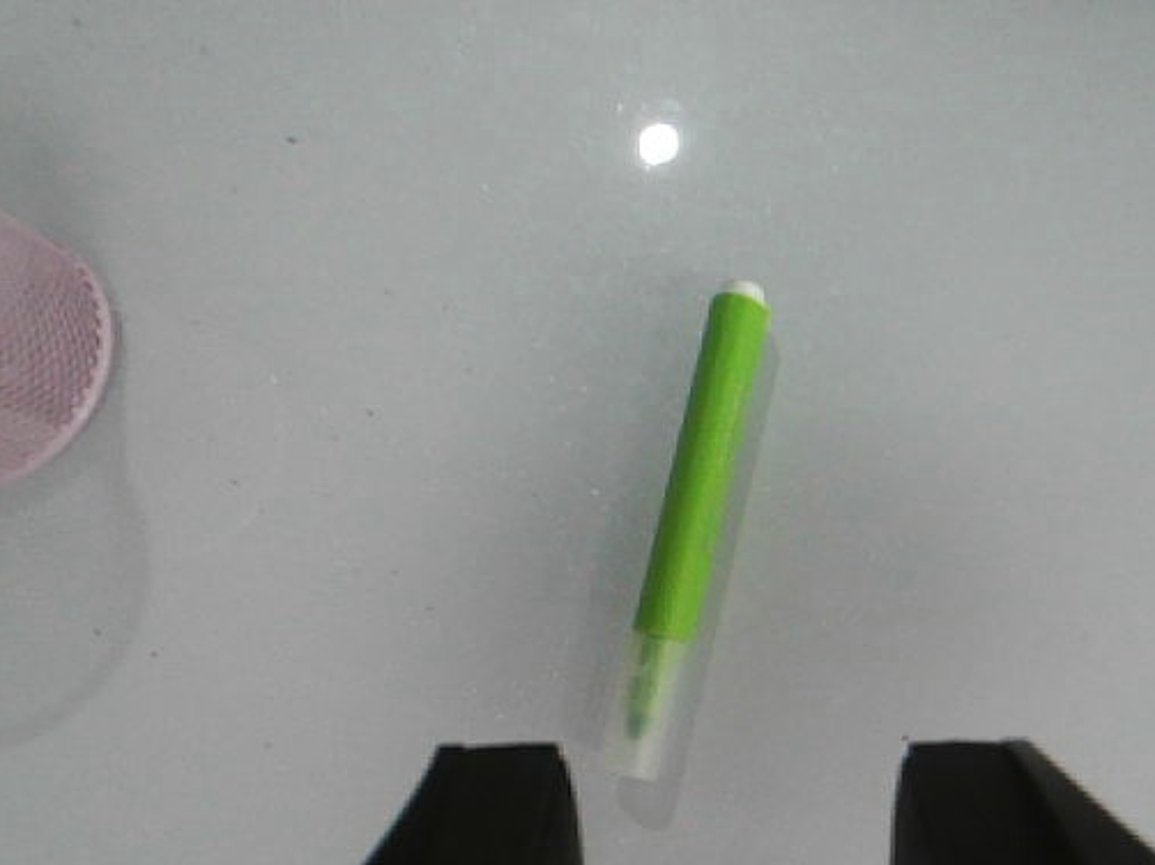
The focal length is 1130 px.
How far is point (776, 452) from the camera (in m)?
0.306
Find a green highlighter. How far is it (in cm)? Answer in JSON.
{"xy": [693, 516], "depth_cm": 29.0}
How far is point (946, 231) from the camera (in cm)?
31.3
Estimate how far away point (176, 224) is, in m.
0.338
